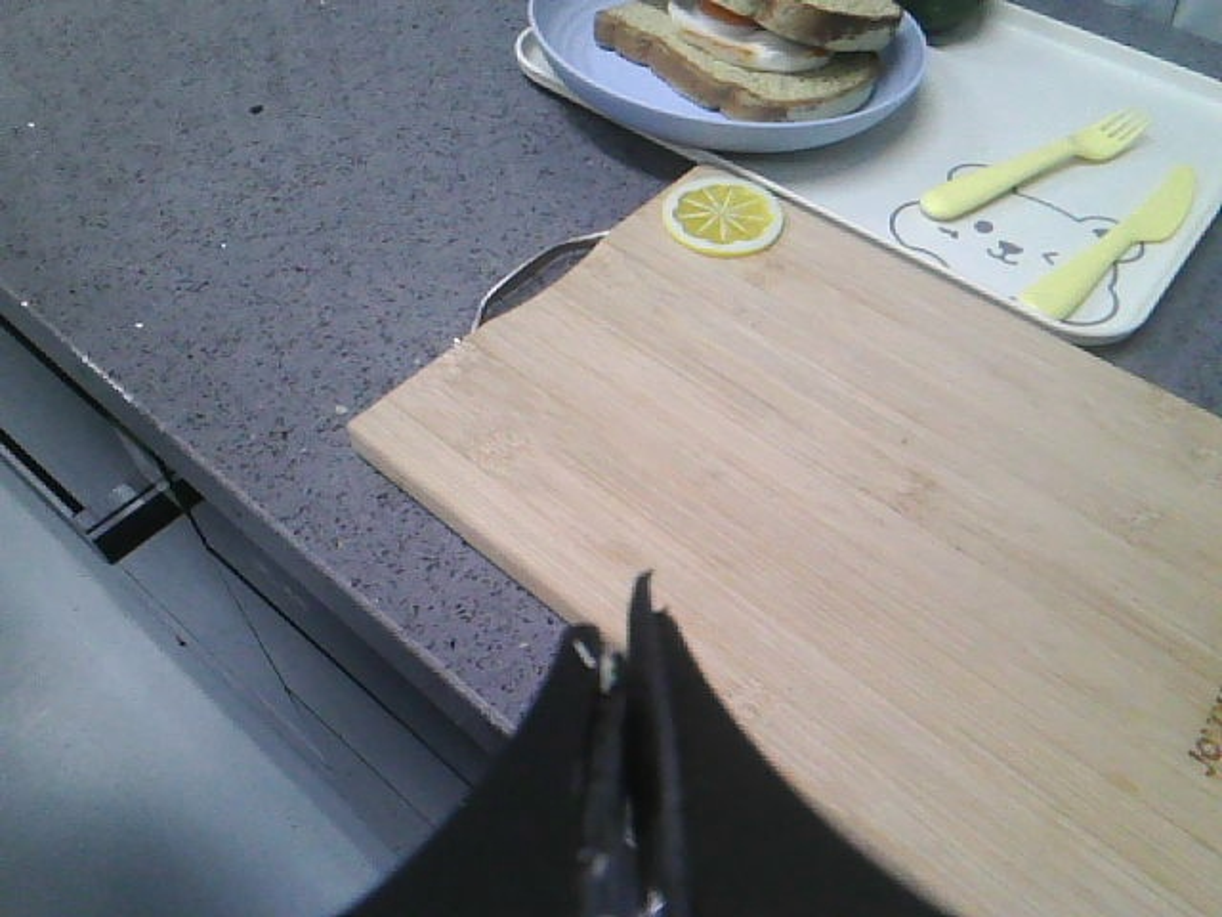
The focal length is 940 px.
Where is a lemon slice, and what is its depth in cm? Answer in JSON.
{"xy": [720, 214], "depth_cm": 45.3}
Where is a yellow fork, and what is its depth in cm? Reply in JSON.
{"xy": [1032, 163], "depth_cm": 50.0}
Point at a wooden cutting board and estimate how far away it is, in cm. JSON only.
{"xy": [842, 516], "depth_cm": 35.0}
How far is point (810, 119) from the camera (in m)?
0.50
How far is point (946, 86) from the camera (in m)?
0.56
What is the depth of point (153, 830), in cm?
105.6
